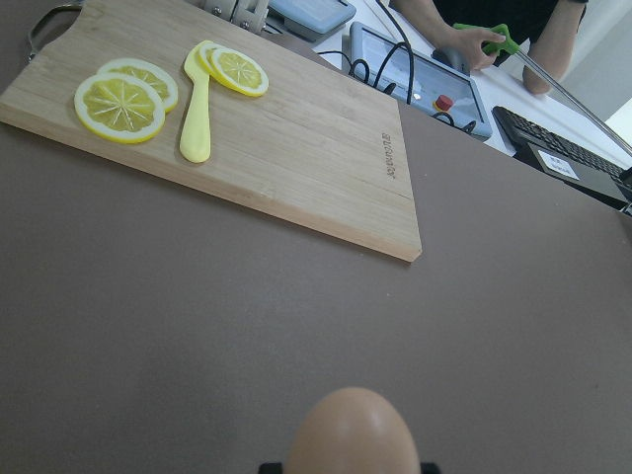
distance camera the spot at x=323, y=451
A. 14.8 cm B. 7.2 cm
A
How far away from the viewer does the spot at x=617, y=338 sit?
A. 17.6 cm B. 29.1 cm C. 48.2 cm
C
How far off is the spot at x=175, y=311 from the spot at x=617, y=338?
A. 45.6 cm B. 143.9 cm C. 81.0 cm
A
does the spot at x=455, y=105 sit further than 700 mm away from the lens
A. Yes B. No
A
